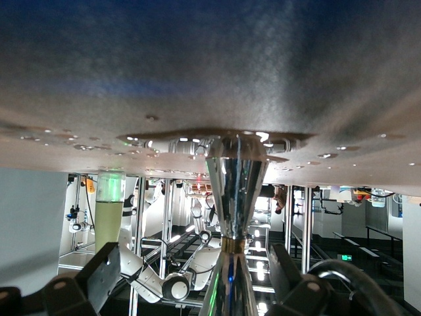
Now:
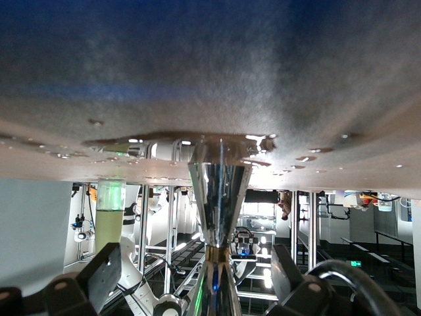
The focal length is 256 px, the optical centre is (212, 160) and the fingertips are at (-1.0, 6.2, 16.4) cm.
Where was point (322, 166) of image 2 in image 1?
[337, 163]
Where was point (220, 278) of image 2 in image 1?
[235, 270]
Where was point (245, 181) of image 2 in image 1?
[261, 175]
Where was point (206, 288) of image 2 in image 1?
[221, 279]
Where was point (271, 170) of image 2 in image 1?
[284, 165]
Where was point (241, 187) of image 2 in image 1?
[257, 182]
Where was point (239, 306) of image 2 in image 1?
[254, 296]
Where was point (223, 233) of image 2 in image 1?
[240, 225]
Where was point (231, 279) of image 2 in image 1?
[246, 270]
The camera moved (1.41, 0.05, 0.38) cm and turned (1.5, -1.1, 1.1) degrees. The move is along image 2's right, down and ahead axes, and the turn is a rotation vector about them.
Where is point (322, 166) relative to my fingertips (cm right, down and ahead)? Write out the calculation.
Match in image 1: (337, 163)
Lens distortion: small
Corrected for the turn = (337, 163) rotated by (-1.5, 1.1, -1.1) degrees = (343, 167)
Disparity in x = 343 - 322 = 21 px
Pixels from centre = 343 - 212 = 131 px
Depth = (focal length × move right - pixels from centre × move ahead) / disparity = (256 × 1.41 - 131 × 0.38) / 21 = (360.96 - 49.78) / 21 = 311.18 / 21 = 14.8 cm
Right of the camera = (x - centre x) × depth / focal length = (322 - 212) × 14.8 / 256 = 6.4 cm
Down from the camera = (y - centre y) × depth / focal length = (166 - 160) × 14.8 / 256 = 0.3 cm
Offset = (right, down, depth) - fingertips = (6.4, 0.3, 14.8) - (-1.0, 6.2, 16.4) = (7.4, -5.9, -1.6) cm
Between the fingers? no
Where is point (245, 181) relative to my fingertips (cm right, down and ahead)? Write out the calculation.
Match in image 1: (261, 175)
Lens distortion: small
Corrected for the turn = (261, 175) rotated by (-1.5, 1.1, -1.1) degrees = (267, 181)
Disparity in x = 267 - 245 = 22 px
Pixels from centre = 267 - 212 = 55 px
Depth = (focal length × move right - pixels from centre × move ahead) / disparity = (256 × 1.41 - 55 × 0.38) / 22 = (360.96 - 20.9) / 22 = 340.06 / 22 = 15.5 cm
Right of the camera = (x - centre x) × depth / focal length = (245 - 212) × 15.5 / 256 = 2.0 cm
Down from the camera = (y - centre y) × depth / focal length = (181 - 160) × 15.5 / 256 = 1.3 cm
Offset = (right, down, depth) - fingertips = (2.0, 1.3, 15.5) - (-1.0, 6.2, 16.4) = (3.0, -4.9, -0.9) cm
Between the fingers? no
